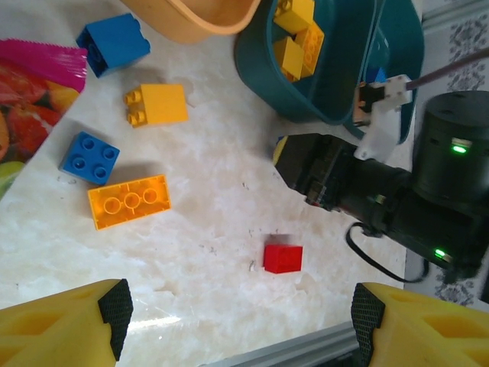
### am I lined up on the orange container at (x=184, y=21) to within 4.7cm
No.

### Does aligning the hand with the red lego at (x=280, y=258) involve moving right?
Yes.

### What's the fingertip-to-target distance if the target is the orange lego at (x=116, y=204), in centimetres? Roughly is fine.
Roughly 17cm.

### How far does the blue lego at (x=114, y=41) sit to either side of the jaws, in centimetres? Roughly is fine.
9cm left.

### What's the vertical misalignment between the gripper heading and the blue lego at (x=114, y=41), seen in the wrist cam, in centimetres? Roughly is fine.
7cm up.

### how far ahead of the gripper tips is the blue lego at (x=114, y=41) along its axis
Give it in centimetres. Roughly is fine.
Roughly 18cm.

